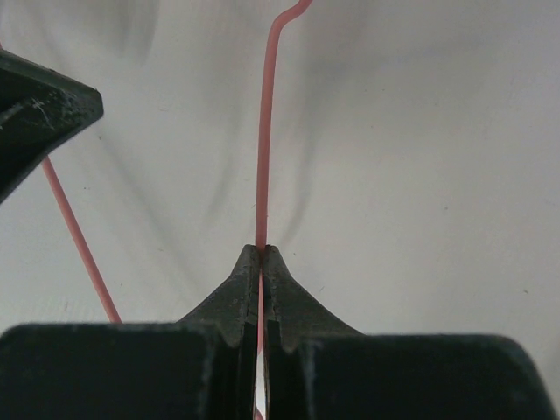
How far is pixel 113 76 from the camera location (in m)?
0.178

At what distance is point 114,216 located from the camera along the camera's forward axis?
0.630ft

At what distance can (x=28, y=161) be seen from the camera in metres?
0.123

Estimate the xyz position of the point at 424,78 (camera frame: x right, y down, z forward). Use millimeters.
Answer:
(69, -63, 182)

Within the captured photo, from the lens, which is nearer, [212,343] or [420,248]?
[212,343]

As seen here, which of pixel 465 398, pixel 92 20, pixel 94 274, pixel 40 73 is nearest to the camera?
pixel 465 398

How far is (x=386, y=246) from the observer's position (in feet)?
0.654

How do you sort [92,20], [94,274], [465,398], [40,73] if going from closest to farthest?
[465,398] < [40,73] < [92,20] < [94,274]

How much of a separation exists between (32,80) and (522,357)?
5.28 inches

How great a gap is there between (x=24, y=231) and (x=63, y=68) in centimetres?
8.7

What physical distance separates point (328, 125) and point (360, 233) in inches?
2.27

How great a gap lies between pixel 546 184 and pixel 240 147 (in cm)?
15.6

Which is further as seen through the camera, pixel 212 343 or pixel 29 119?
pixel 29 119

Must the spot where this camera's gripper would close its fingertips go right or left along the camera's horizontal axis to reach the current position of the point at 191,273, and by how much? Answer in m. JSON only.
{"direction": "left", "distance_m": 0.040}

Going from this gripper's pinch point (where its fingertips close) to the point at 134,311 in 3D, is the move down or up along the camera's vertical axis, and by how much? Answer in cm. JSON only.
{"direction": "down", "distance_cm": 3.9}

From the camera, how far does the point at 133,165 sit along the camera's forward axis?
0.187m

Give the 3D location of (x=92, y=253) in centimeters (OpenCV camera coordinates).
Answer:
(-10.0, 2.3, 19.6)

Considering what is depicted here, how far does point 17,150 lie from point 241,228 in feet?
0.344

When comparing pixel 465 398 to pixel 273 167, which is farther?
pixel 273 167

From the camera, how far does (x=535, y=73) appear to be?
0.601 feet

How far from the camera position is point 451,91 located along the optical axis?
0.184 metres

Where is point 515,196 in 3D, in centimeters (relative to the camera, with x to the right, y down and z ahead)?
(12.0, -0.7, 19.6)

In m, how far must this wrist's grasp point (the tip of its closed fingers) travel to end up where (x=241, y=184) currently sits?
0.052

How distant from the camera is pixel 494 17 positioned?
6.98 inches

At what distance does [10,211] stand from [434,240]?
222mm

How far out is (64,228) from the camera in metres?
0.193

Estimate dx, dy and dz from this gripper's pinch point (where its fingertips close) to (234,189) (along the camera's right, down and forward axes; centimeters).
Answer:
(-1.6, -2.7, 4.2)
